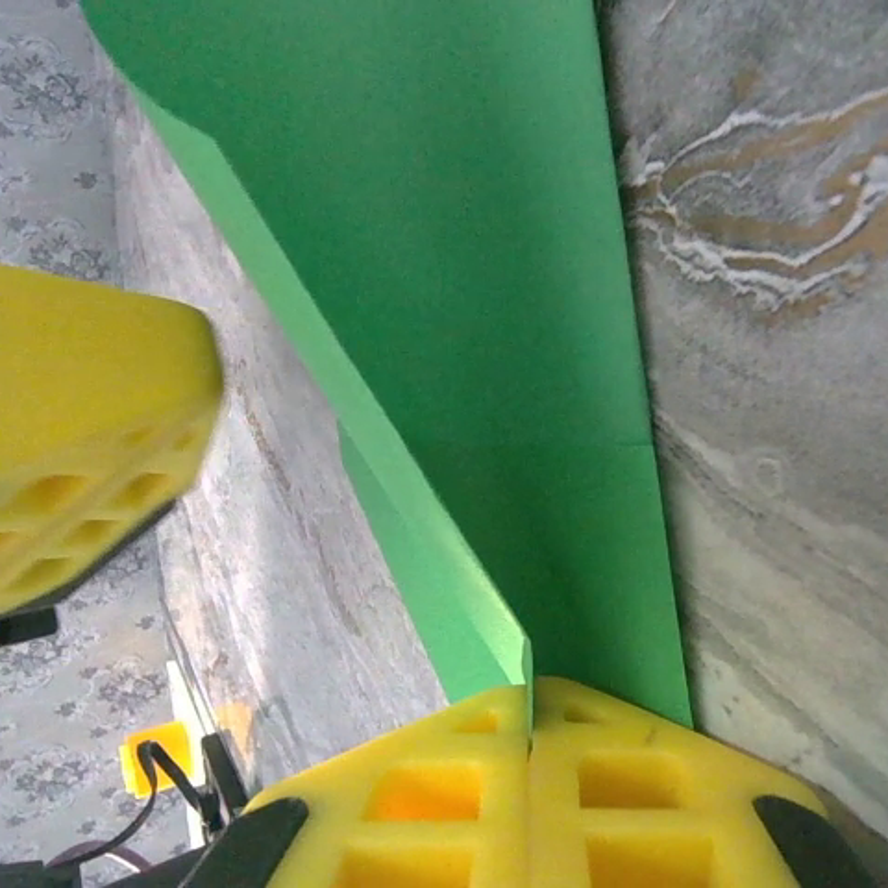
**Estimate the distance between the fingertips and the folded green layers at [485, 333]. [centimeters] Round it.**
5

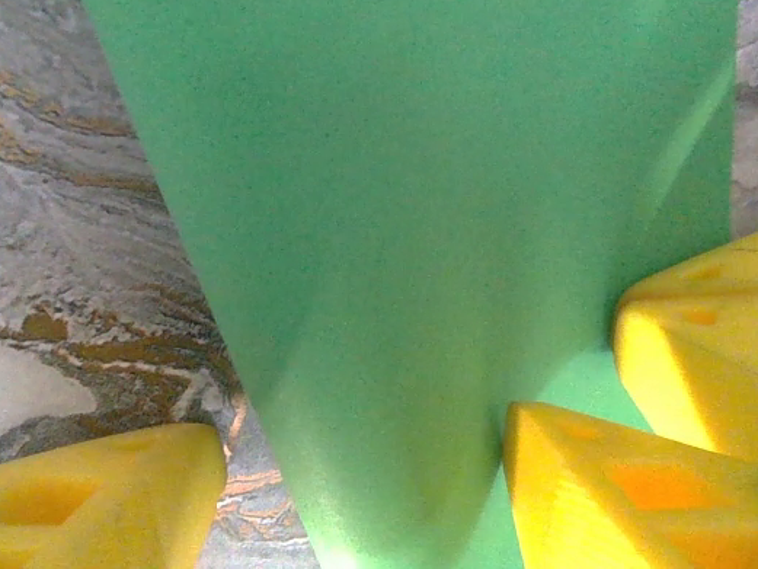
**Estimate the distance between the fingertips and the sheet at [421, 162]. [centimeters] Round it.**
5

